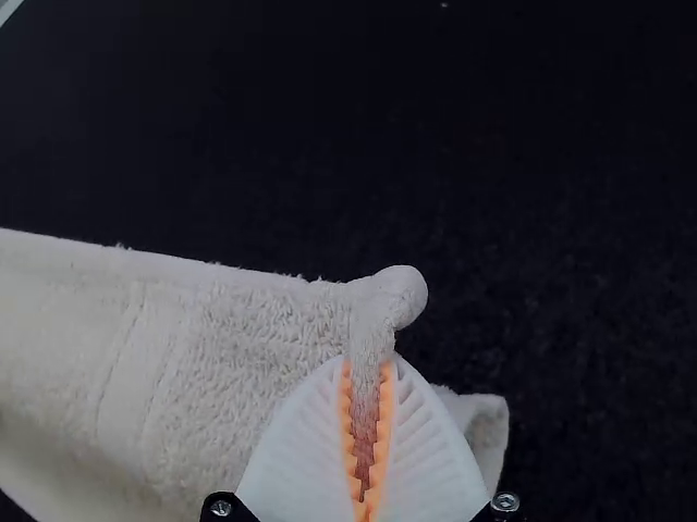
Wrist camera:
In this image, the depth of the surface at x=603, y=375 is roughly 18.6 cm.
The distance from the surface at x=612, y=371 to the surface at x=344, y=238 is 12.3 cm.
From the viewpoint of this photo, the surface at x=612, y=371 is 18.5 cm away.
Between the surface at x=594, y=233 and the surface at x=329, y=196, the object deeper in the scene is the surface at x=329, y=196.
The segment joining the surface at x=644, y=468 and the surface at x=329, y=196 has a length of 17.7 cm.
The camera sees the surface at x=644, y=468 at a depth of 16.4 cm.
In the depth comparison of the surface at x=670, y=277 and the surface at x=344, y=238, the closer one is the surface at x=670, y=277.
